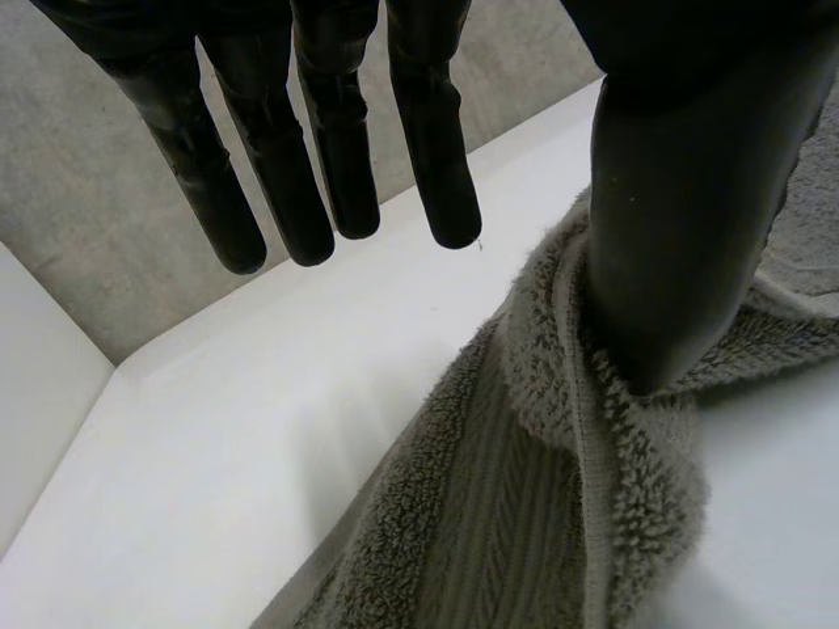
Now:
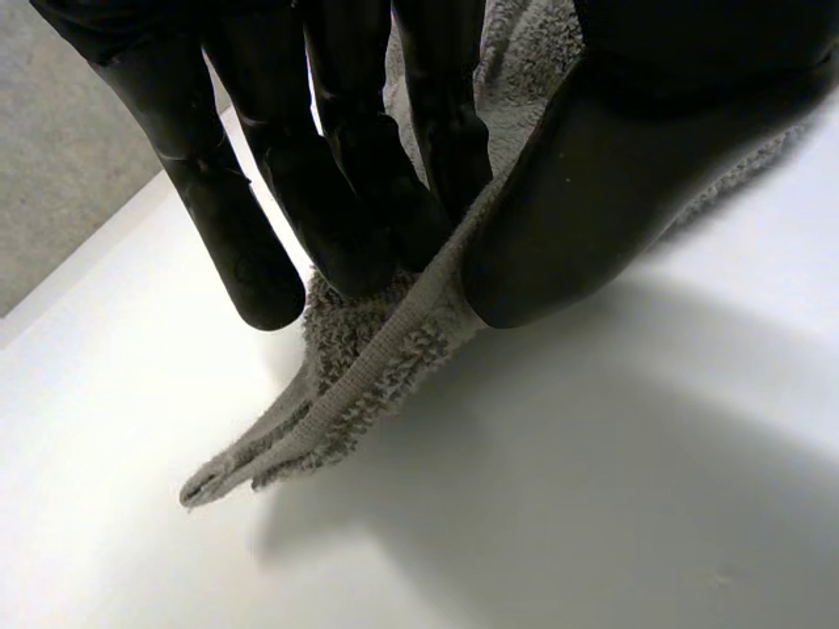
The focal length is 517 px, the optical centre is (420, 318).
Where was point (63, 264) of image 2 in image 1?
[236, 291]
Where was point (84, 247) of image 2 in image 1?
[258, 281]
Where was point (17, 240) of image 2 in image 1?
[209, 263]
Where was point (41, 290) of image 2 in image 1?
[213, 310]
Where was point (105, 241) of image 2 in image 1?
[277, 283]
